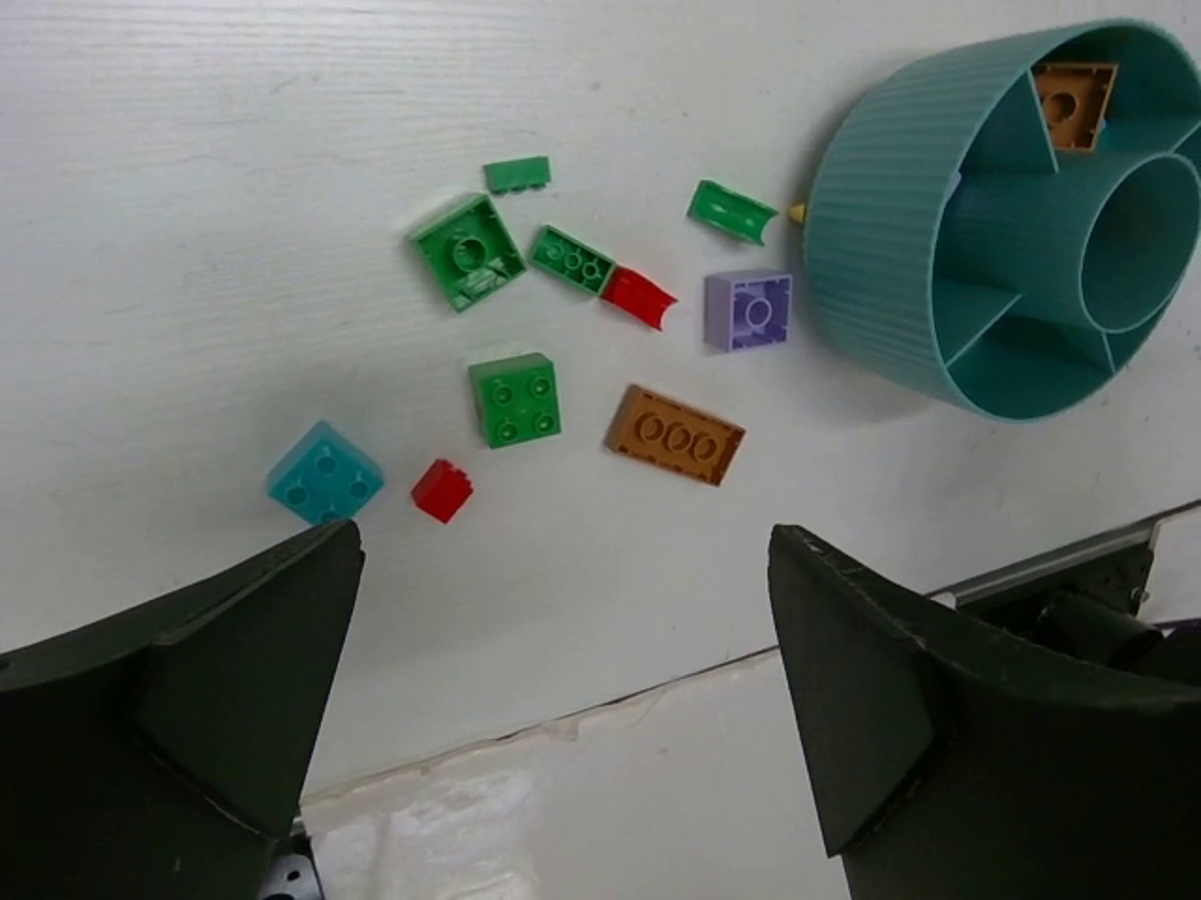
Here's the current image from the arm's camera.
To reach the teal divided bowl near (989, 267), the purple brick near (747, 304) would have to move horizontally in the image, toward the right.
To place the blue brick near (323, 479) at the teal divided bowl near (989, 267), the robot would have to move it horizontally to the right in the image.
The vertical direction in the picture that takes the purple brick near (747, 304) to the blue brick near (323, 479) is down.
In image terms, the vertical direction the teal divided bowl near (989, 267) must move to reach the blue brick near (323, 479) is down.
